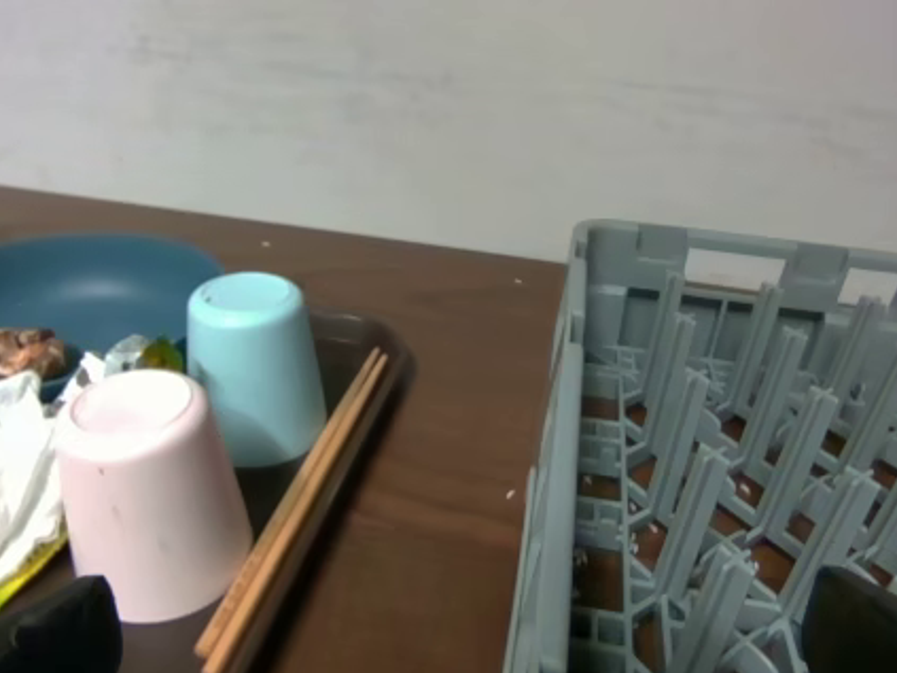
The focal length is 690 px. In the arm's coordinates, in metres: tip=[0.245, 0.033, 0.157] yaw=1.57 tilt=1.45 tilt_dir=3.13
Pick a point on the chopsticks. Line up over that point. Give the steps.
Chopsticks: pixel (300, 512)
Going straight down, the gripper lands: below the picture
Offset right in the picture ≈ -0.069 m
Offset up in the picture ≈ 0.177 m
Picture right, in the arm's axes = (cos(yaw), sin(yaw)) = (cos(1.57), sin(1.57)) = (0.001, 1.000)
Picture up, in the arm's axes = (-sin(yaw), cos(yaw)) = (-1.000, 0.001)
Move = offset right × picture right + offset up × picture up = -0.069 × (0.001, 1.000) + 0.177 × (-1.000, 0.001) = (-0.177, -0.069) m
Target = tip + move = (0.245, 0.033) + (-0.177, -0.069) = (0.068, -0.036) m
Length of the move = √((-0.177)² + (-0.069)²) = 0.190 m
Already lined up (within 0.02 m)? 0.190 ≥ 0.02, so no
